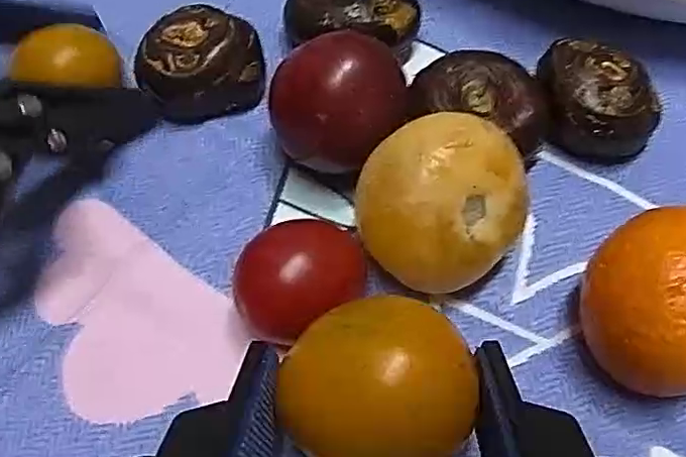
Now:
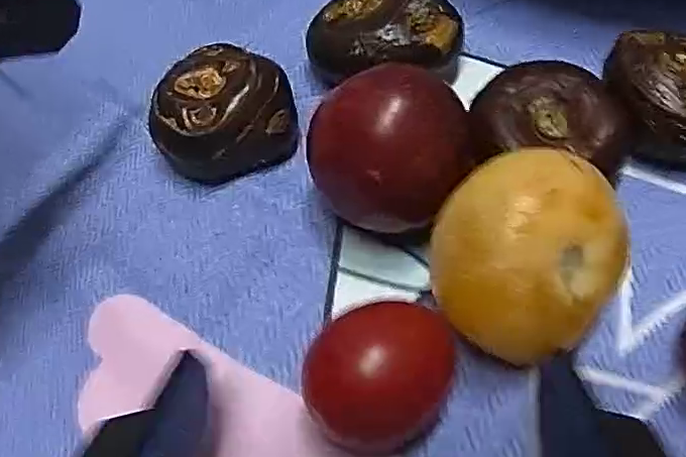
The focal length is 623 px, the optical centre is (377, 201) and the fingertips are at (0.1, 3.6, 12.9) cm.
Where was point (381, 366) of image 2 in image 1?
[300, 276]
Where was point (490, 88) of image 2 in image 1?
[433, 66]
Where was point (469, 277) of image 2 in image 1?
[385, 210]
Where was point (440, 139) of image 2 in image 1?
[382, 100]
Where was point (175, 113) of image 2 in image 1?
[161, 57]
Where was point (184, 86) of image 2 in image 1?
[170, 35]
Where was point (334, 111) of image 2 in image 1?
[294, 64]
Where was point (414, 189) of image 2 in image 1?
[353, 137]
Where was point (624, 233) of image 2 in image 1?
[525, 194]
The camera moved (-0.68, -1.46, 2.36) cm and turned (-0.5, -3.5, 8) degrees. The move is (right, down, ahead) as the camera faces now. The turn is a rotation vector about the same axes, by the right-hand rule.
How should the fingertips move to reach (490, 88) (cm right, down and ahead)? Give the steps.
Match in image 1: (433, 66)
Lens distortion: small
Without the rotation = (433, 66) rotated by (0.5, 3.5, -8) degrees = (452, 50)
Disparity in x = 452 − 490 = -38 px
Pixels from centre = 452 − 377 = 75 px
Depth = (focal length × move right − pixels from centre × move ahead) / disparity = (623 × (-0.68) − 75 × 2.36) / (-38) = (-423.64 − 177) / (-38) = -600.64 / (-38) = 15.8 cm
Right of the camera = (x − centre x) × depth / focal length = (490 − 377) × 15.8 / 623 = 2.9 cm
Down from the camera = (y − centre y) × depth / focal length = (88 − 201) × 15.8 / 623 = -2.9 cm
Offset = (right, down, depth) − fingertips = (2.9, -2.9, 15.8) − (0.1, 3.6, 12.9) = (2.8, -6.5, 2.9) cm
Would the fingertips close on that exact spot? no
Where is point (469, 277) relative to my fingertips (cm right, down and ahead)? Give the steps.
Match in image 1: (385, 210)
Lens distortion: small
Without the rotation = (385, 210) rotated by (0.5, 3.5, -8) degrees = (424, 201)
Disparity in y = 201 − 277 = -76 px
Pixels from centre = 201 − 201 = 0 px
Depth = (focal length × move down − pixels from centre × move ahead) / disparity = (623 × (-1.46) − 0 × 2.36) / (-76) = (-909.58 − 0) / (-76) = -909.58 / (-76) = 12.0 cm
Right of the camera = (x − centre x) × depth / focal length = (469 − 377) × 12.0 / 623 = 1.8 cm
Down from the camera = (y − centre y) × depth / focal length = (277 − 201) × 12.0 / 623 = 1.5 cm
Offset = (right, down, depth) − fingertips = (1.8, 1.5, 12.0) − (0.1, 3.6, 12.9) = (1.7, -2.1, -0.9) cm
Would the fingertips close on that exact spot? no
